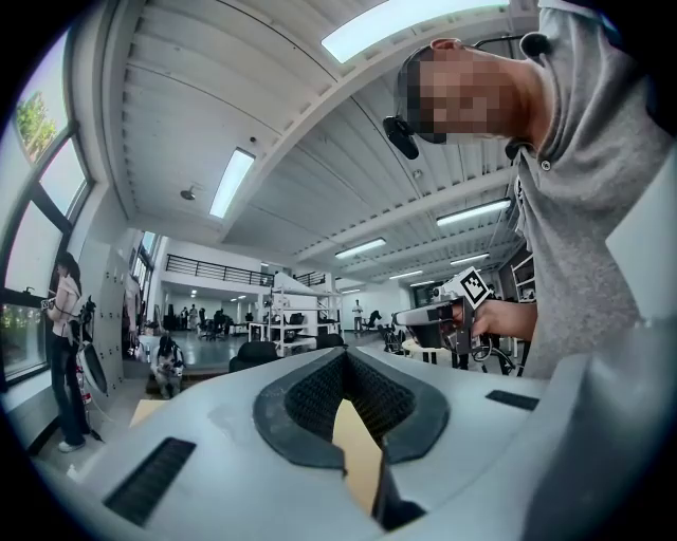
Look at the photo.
The real-world distance between the surface at [398, 303] and the surface at [289, 224] is approximately 4.03 m.
Measured point to point, the surface at [206, 244] and the surface at [286, 164] are 2.38 m apart.
The front-to-back separation from the surface at [286, 164] back to the surface at [323, 211] is 0.95 m.
From the camera's viewpoint, the farther of the surface at [398, 303] and the surface at [289, 224] is the surface at [398, 303].
The surface at [258, 161] appears at a camera distance of 1.46 m.
From the viewpoint of this photo, the surface at [206, 244] is 2.59 m away.
The range from the camera to the surface at [317, 238] is 3.38 m.
The Euclidean distance from the surface at [323, 211] to the surface at [258, 161] measures 1.26 m.
